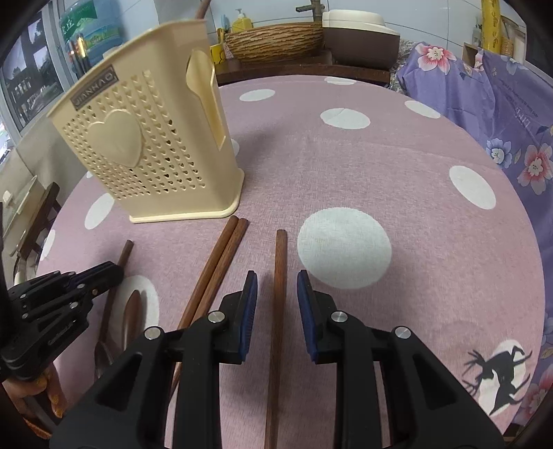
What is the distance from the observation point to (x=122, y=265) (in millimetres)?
162

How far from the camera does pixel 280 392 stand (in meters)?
0.095

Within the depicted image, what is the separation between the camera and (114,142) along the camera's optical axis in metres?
0.111

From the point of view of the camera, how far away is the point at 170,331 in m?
0.125

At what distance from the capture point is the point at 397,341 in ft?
0.198

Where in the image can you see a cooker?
(358, 37)

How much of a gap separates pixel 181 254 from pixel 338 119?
0.825ft

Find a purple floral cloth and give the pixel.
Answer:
(501, 113)

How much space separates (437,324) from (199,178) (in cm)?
20.0

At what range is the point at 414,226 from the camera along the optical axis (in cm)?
14.7

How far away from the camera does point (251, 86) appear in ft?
1.321

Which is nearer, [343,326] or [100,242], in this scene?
[343,326]

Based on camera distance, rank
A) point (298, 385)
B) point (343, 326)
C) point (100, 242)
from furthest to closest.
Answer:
point (100, 242) > point (298, 385) > point (343, 326)

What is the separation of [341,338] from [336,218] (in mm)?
107

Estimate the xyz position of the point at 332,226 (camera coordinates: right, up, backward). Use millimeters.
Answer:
(42, -3, -159)

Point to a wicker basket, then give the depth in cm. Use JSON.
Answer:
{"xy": [277, 40], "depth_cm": 48.3}

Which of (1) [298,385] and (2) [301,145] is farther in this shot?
(2) [301,145]

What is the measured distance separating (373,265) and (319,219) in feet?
0.182

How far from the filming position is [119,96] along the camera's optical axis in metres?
0.083

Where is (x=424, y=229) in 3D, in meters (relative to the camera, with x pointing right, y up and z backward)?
(0.120, -0.006, -0.143)
